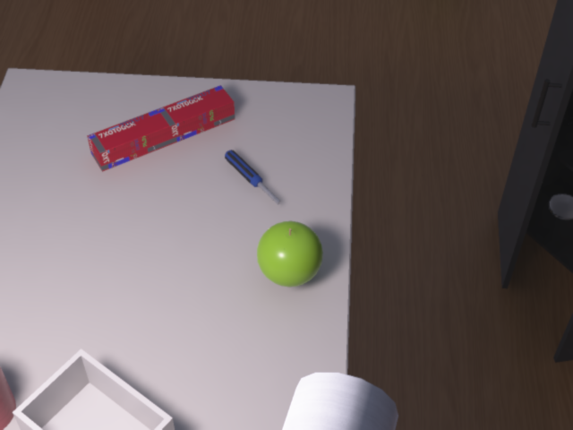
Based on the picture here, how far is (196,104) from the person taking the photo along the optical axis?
132.1cm

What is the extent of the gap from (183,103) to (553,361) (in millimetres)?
1246

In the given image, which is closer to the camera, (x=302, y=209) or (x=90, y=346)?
(x=90, y=346)

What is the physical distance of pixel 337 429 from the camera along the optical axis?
1.887 ft

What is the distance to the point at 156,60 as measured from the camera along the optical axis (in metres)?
2.842

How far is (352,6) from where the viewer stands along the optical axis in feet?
9.910

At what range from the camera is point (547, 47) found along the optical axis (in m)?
1.984

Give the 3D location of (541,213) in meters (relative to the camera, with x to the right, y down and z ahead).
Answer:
(0.675, -0.004, 2.439)

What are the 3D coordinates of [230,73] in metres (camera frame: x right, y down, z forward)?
(-0.170, -0.429, 2.804)

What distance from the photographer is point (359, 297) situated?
7.457ft

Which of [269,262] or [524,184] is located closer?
[269,262]

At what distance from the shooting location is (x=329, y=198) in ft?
4.125

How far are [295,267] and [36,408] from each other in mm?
336

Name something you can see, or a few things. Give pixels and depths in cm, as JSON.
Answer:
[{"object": "screwdriver", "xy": [248, 173], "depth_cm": 126.4}]

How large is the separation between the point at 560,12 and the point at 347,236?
36.92 inches

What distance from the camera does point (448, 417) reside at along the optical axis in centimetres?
206.5

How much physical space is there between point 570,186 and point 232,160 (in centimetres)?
148.4

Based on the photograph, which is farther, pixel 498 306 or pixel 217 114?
pixel 498 306
